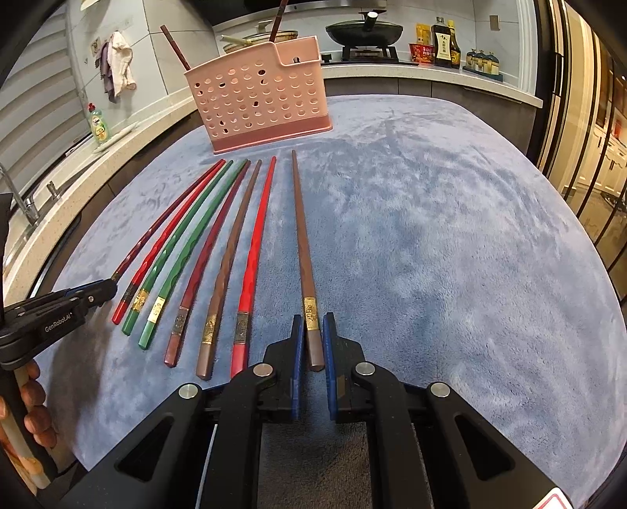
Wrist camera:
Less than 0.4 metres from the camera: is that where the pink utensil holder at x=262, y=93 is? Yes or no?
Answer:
Yes.
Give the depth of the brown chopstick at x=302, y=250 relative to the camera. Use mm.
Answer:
157
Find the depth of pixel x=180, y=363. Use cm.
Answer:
11.8
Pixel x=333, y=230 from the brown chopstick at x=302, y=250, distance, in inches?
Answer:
1.1
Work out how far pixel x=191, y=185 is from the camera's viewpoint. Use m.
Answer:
0.261
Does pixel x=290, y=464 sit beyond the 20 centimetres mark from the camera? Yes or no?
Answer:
No.
